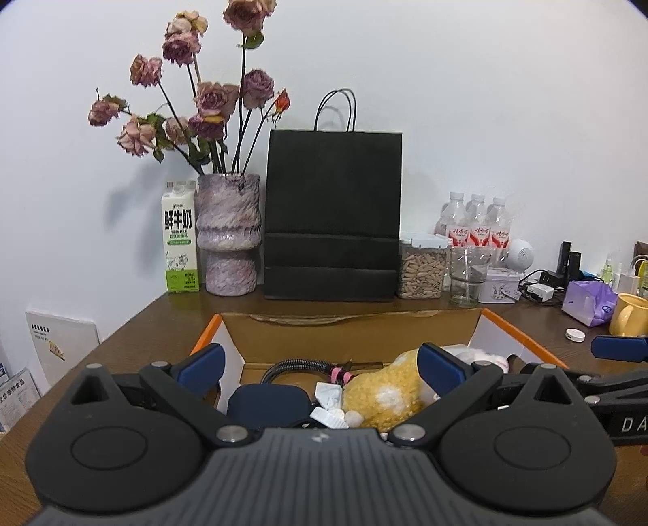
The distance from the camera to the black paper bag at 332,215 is 559 millimetres.
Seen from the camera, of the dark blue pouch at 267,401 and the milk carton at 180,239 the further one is the milk carton.
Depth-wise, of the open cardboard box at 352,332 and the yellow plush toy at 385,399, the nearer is the yellow plush toy.
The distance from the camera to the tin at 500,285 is 572 millimetres.
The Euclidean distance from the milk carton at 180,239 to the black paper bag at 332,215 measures 314 millimetres.
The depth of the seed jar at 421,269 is 586 millimetres.
